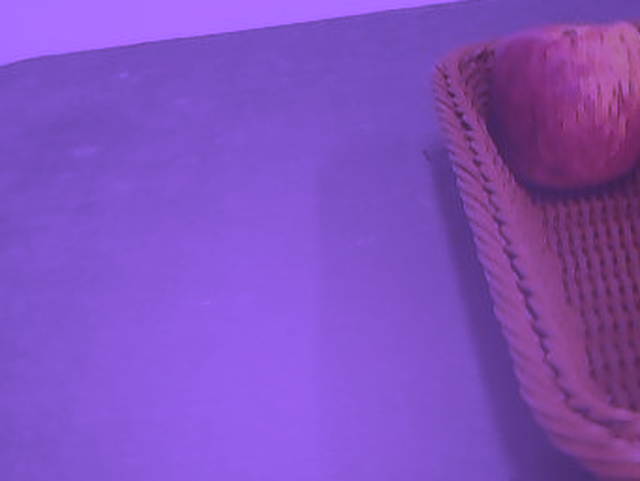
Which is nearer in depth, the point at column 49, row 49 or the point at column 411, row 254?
the point at column 411, row 254
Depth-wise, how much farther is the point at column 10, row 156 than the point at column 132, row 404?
around 0.223 meters
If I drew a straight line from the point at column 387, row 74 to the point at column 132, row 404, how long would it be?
around 0.344 meters
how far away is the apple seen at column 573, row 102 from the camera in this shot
around 0.363 meters
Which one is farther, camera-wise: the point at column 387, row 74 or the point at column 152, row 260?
the point at column 387, row 74
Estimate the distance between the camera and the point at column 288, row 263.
around 0.394 meters
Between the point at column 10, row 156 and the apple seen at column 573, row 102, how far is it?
around 0.348 meters
